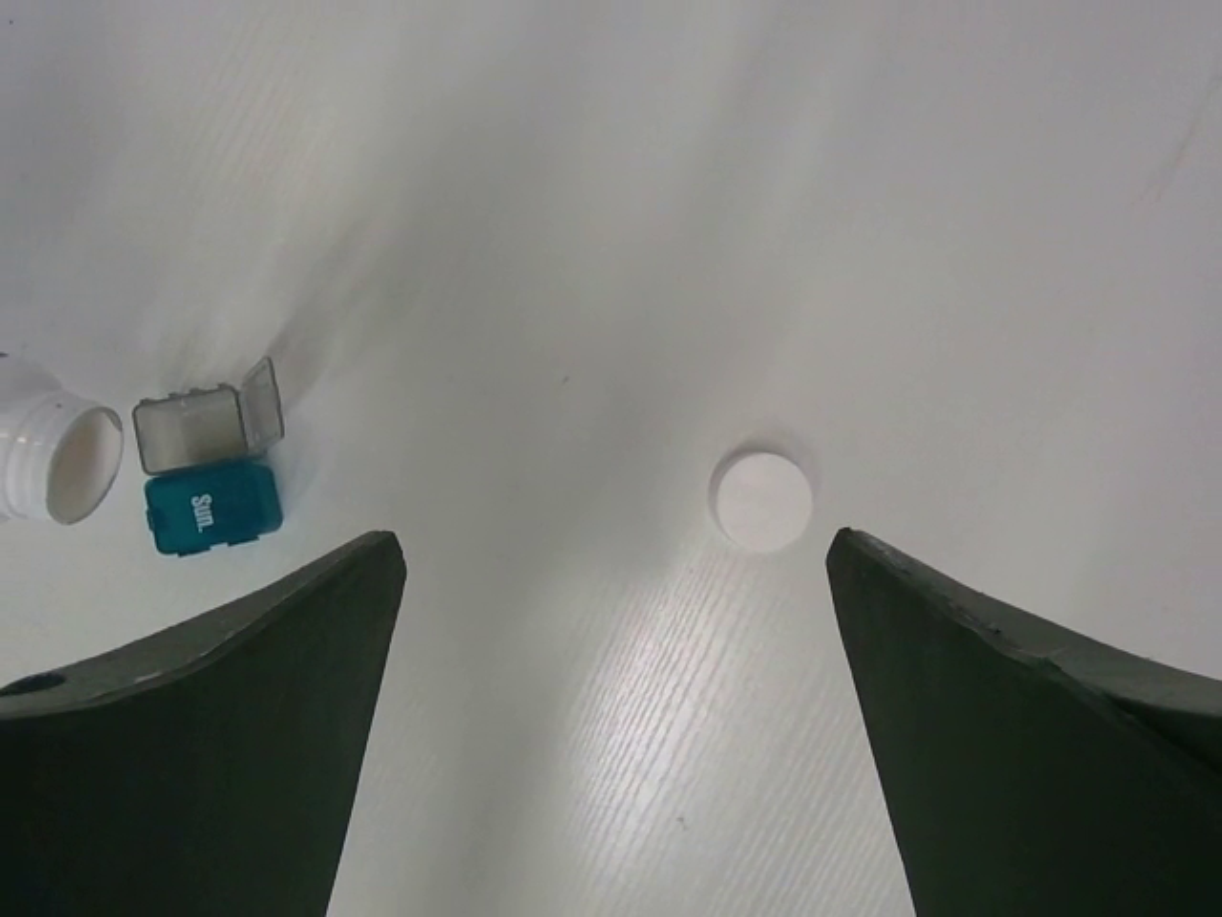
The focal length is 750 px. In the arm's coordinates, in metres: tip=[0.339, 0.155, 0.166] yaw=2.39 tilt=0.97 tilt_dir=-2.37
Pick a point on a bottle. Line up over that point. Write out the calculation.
Bottle: at (62, 440)
Spot straight below the gripper: (594, 535)
Gap right in the image ~ -0.149 m
Gap up in the image ~ 0.028 m
Image right, in the arm's axes = (cos(yaw), sin(yaw)) = (cos(2.39), sin(2.39)) = (-0.731, 0.683)
Image up, in the arm's axes = (-sin(yaw), cos(yaw)) = (-0.683, -0.731)
Move = gap right * image right + gap up * image up = -0.149 * (-0.731, 0.683) + 0.028 * (-0.683, -0.731) = (0.090, -0.122) m
Target = tip + move = (0.339, 0.155) + (0.090, -0.122) = (0.429, 0.033) m
Distance to move = sqrt(0.090**2 + (-0.122)**2) = 0.152 m
Lined up already (within 0.02 m)? 0.152 >= 0.02, so no
